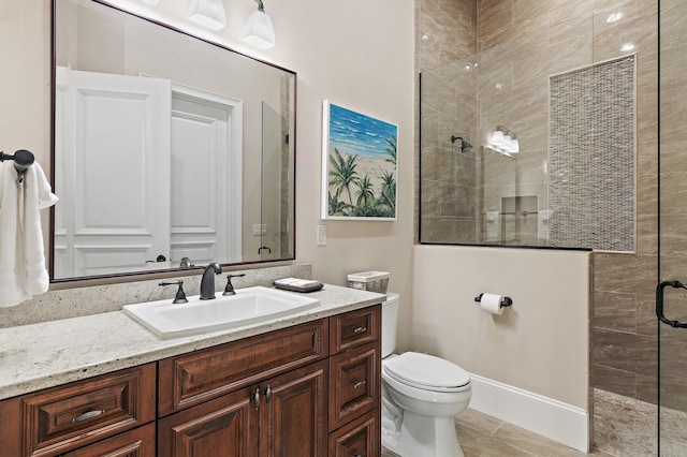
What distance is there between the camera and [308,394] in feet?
4.35

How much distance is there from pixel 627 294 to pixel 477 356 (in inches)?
43.6

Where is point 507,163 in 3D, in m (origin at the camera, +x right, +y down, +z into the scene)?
(1.15, -0.46, 2.62)

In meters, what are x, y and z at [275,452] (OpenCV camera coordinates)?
(-0.22, 0.73, 1.21)

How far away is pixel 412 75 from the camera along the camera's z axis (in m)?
2.81

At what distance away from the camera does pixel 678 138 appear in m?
1.53

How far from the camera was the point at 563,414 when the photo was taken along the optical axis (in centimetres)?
208

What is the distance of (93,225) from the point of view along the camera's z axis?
1.36 m

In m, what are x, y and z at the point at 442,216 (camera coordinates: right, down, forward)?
(0.75, -0.09, 2.81)

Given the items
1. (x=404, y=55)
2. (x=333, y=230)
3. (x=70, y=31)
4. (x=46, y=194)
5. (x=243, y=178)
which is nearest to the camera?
(x=46, y=194)

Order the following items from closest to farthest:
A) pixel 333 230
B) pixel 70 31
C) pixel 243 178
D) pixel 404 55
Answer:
pixel 70 31 < pixel 243 178 < pixel 333 230 < pixel 404 55

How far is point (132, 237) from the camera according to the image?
56.8 inches

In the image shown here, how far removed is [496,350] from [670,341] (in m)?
0.96

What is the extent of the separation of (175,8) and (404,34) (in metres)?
1.70

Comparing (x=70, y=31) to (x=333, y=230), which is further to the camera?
(x=333, y=230)

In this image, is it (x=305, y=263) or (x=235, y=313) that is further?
(x=305, y=263)

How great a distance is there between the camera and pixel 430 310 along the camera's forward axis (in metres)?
2.70

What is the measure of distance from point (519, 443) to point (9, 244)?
8.00 ft

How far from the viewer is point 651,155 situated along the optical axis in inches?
95.9

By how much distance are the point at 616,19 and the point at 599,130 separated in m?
0.96

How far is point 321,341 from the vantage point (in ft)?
4.50

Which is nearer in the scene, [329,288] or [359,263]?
[329,288]

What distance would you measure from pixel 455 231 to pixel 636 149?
126 centimetres
